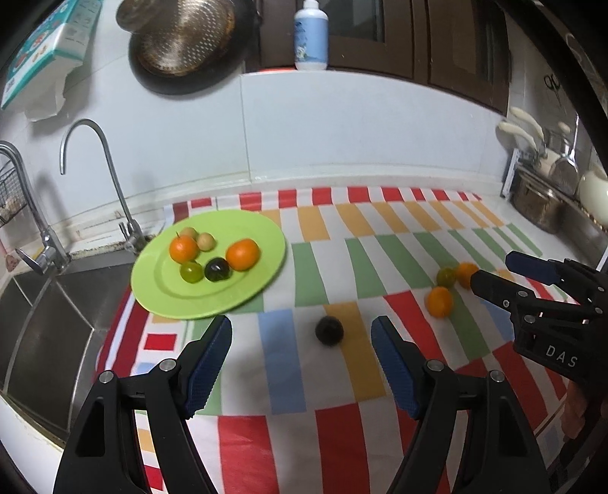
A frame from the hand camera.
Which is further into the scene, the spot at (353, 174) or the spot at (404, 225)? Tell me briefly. I think the spot at (353, 174).
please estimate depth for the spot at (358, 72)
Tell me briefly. I'd say 14.0 in.
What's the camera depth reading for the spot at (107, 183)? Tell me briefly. Maybe 13.7 in.
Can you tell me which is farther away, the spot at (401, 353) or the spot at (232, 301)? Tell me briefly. The spot at (232, 301) is further away.
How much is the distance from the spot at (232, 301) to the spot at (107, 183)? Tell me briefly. That's roughly 16.2 in.
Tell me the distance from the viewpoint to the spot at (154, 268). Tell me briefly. About 11.0 in from the camera.
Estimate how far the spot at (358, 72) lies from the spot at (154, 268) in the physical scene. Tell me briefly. The distance is about 20.3 in.
